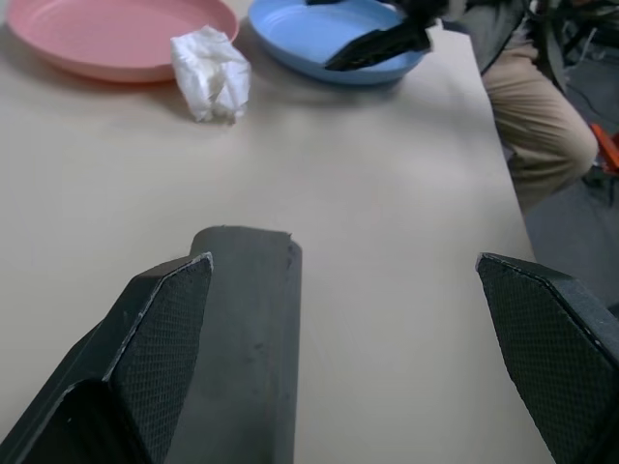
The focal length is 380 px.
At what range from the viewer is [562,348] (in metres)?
0.07

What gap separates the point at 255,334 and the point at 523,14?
1115 millimetres

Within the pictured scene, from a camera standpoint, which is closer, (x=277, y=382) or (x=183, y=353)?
(x=183, y=353)

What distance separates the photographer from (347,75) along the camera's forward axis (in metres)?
0.35

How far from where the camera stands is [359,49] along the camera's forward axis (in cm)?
31.3

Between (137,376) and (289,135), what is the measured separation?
0.884 feet

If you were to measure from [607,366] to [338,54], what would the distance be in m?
0.32

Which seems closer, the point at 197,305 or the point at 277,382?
the point at 197,305

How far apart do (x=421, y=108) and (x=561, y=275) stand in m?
0.33

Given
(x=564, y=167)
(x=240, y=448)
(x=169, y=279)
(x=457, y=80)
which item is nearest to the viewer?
(x=169, y=279)

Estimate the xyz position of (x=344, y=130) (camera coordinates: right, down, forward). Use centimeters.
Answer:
(3.0, -8.9, 32.7)

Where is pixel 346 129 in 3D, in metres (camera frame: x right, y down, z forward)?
(0.032, -0.091, 0.328)

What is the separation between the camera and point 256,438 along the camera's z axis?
14.3 centimetres

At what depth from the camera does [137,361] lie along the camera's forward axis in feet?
0.20

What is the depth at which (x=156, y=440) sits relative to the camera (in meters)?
0.07

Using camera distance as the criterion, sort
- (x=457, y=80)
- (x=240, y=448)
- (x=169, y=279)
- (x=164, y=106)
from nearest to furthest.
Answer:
(x=169, y=279)
(x=240, y=448)
(x=164, y=106)
(x=457, y=80)

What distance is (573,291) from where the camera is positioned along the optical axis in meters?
0.07

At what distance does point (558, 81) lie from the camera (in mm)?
994

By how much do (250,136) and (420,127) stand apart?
0.16m

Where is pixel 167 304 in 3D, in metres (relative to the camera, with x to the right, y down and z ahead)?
(-0.028, 0.014, 0.074)

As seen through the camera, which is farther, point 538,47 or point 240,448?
point 538,47

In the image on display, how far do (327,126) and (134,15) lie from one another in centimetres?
24.1

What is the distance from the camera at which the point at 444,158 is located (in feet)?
1.07
